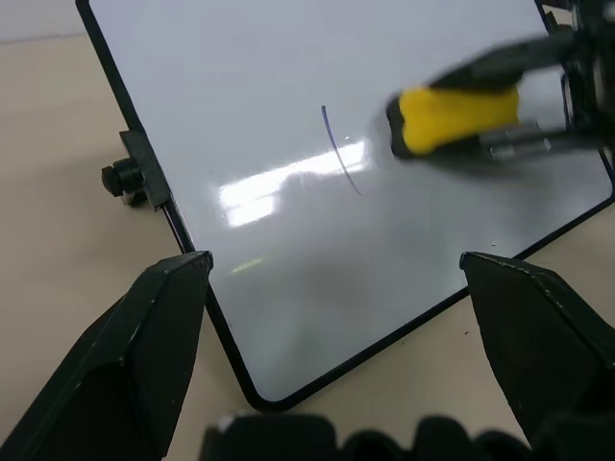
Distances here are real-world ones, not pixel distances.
distance between the spot at pixel (302, 314) and the spot at pixel (357, 30): 15 centimetres
viewer distance to the spot at pixel (366, 208): 19 centimetres
dist the spot at pixel (265, 83) to the spot at pixel (272, 301): 10 centimetres
lens-to-spot at pixel (225, 174) distance: 16 centimetres
the spot at pixel (357, 30) camera depth: 20 centimetres
viewer distance to the spot at pixel (272, 301): 16 centimetres
